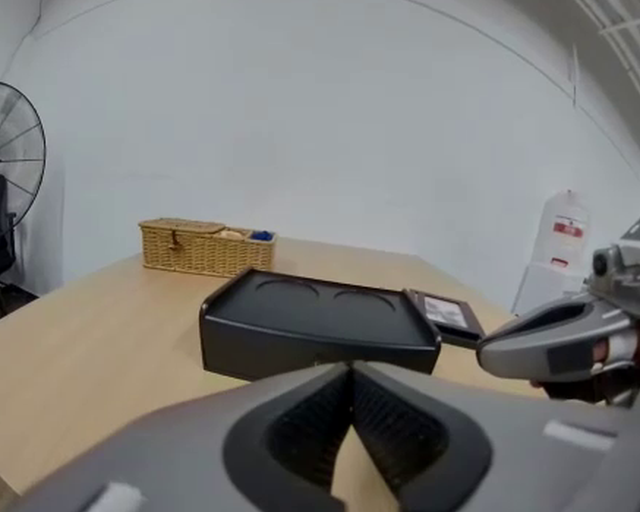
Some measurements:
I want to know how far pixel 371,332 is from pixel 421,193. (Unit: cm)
Roughly 93.1 cm in a straight line.

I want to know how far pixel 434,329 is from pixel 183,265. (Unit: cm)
Roughly 48.7 cm in a straight line.

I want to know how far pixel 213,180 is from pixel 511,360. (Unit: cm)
Roughly 109.1 cm in a straight line.

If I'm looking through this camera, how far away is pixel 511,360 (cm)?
I'd say 10.4 cm.

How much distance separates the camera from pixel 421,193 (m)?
Roughly 0.954 m from the viewpoint.

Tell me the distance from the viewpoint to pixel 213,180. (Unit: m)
Roughly 0.919 m.

